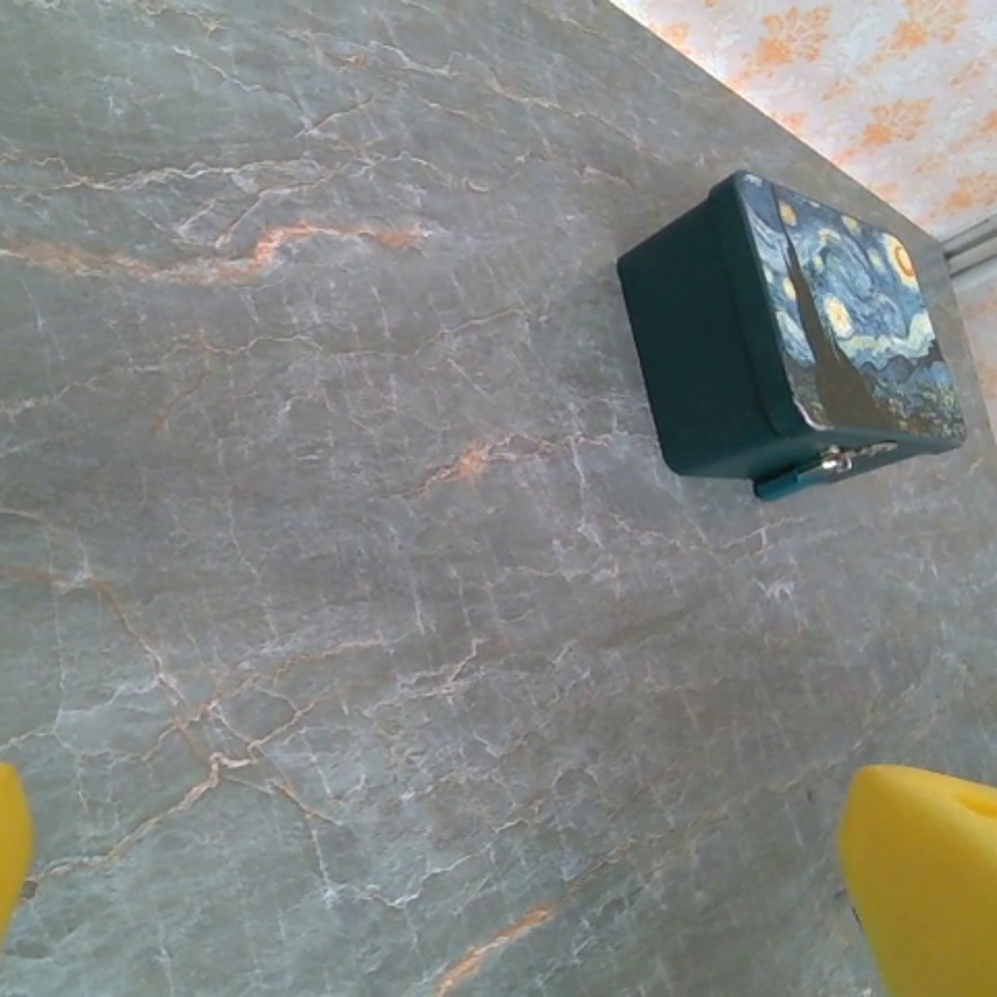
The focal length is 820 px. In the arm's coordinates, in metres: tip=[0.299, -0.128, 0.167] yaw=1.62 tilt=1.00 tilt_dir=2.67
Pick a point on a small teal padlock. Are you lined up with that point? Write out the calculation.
Small teal padlock: at (796, 480)
Going straight down, the gripper lands at: (76, 813)
Error right in the picture ≈ 0.330 m
Error up in the picture ≈ 0.159 m
Picture right, in the arm's axes = (cos(yaw), sin(yaw)) = (cos(1.62), sin(1.62)) = (-0.049, 0.999)
Picture up, in the arm's axes = (-sin(yaw), cos(yaw)) = (-0.999, -0.049)
Move = error right × picture right + error up × picture up = 0.330 × (-0.049, 0.999) + 0.159 × (-0.999, -0.049) = (-0.175, 0.322) m
Target = tip + move = (0.299, -0.128) + (-0.175, 0.322) = (0.124, 0.194) m
Length of the move = √((-0.175)² + 0.322²) = 0.366 m
Lined up (within 0.02 m)? 0.366 ≥ 0.02, so no
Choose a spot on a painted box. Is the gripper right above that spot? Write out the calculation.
Painted box: at (742, 345)
Going straight down, the gripper lands at: (76, 813)
Error right in the picture ≈ 0.243 m
Error up in the picture ≈ 0.193 m
Picture right, in the arm's axes = (cos(yaw), sin(yaw)) = (cos(1.62), sin(1.62)) = (-0.049, 0.999)
Picture up, in the arm's axes = (-sin(yaw), cos(yaw)) = (-0.999, -0.049)
Move = error right × picture right + error up × picture up = 0.243 × (-0.049, 0.999) + 0.193 × (-0.999, -0.049) = (-0.205, 0.233) m
Target = tip + move = (0.299, -0.128) + (-0.205, 0.233) = (0.094, 0.105) m
Length of the move = √((-0.205)² + 0.233²) = 0.310 m
Lined up (within 0.02 m)? 0.310 ≥ 0.02, so no
